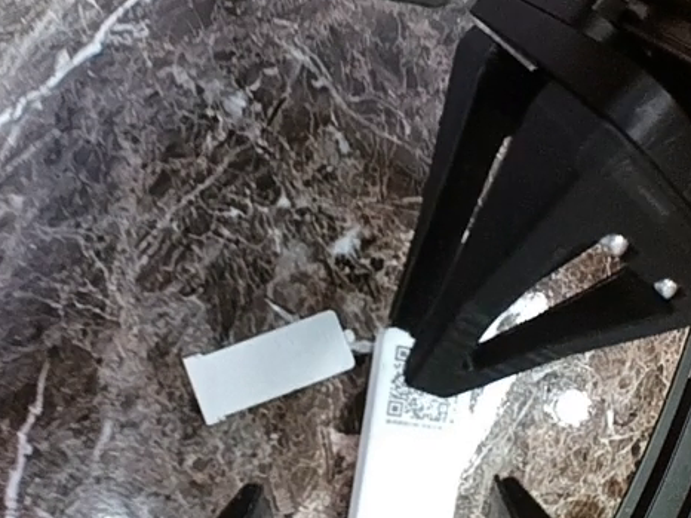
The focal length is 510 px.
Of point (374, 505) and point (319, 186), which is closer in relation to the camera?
point (374, 505)

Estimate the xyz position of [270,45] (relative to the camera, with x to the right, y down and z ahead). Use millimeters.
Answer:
(-37, -101, 226)

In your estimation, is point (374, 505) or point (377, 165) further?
point (377, 165)

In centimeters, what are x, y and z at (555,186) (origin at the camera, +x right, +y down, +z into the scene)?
(3.1, -1.1, 7.1)

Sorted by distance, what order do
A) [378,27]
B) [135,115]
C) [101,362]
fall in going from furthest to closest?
[378,27], [135,115], [101,362]

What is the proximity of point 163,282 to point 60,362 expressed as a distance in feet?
0.182

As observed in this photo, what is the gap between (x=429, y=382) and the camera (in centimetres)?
11.9

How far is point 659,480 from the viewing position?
0.638ft

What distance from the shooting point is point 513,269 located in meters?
0.084

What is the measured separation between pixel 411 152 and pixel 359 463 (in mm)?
132

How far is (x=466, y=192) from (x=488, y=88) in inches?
0.94

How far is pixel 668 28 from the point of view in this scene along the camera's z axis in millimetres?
62

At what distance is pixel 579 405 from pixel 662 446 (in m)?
0.055

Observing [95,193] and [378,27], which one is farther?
[378,27]

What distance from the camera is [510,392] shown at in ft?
0.651

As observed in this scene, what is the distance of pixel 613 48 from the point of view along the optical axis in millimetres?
65

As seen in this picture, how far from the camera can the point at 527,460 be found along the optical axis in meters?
0.192

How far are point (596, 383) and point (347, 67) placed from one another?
0.185 metres

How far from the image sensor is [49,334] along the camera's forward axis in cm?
18.3

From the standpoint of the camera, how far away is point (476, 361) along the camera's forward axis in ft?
0.382

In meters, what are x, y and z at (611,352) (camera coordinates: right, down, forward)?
(0.121, 0.044, 0.208)

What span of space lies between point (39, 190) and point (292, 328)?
0.421 feet

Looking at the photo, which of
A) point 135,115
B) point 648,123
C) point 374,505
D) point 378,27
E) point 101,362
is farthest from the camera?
point 378,27
